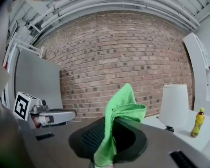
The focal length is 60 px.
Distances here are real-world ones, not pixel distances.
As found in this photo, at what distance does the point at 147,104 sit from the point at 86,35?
1.202m

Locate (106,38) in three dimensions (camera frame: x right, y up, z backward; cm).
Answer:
(1.5, 58.7, -68.3)

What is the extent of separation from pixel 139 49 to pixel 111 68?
419mm

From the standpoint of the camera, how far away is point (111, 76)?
0.653 metres

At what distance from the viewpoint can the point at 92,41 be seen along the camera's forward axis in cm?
70.6

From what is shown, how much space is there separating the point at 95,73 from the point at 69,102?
0.493m

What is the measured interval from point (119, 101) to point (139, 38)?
94.1 cm

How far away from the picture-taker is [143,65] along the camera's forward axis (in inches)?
24.04

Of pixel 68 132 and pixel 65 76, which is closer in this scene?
pixel 68 132

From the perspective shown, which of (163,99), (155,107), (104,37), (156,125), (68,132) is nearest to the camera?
(68,132)

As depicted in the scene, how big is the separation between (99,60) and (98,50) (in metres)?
0.137

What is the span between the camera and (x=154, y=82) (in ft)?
1.916

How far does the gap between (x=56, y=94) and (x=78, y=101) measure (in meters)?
0.271

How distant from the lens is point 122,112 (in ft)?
0.313

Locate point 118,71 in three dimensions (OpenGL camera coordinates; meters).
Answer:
(0.153, 0.143, -0.645)

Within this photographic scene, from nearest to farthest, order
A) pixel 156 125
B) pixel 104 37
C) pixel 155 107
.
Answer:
pixel 156 125 < pixel 155 107 < pixel 104 37

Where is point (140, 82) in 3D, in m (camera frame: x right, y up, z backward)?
(0.399, 0.025, -0.608)

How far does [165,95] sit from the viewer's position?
7.81 inches

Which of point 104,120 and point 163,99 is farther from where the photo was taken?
point 163,99

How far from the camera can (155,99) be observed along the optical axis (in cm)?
57.3

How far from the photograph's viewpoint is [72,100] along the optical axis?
0.708 meters

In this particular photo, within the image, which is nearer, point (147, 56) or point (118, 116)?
point (118, 116)

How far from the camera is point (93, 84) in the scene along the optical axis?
676 millimetres
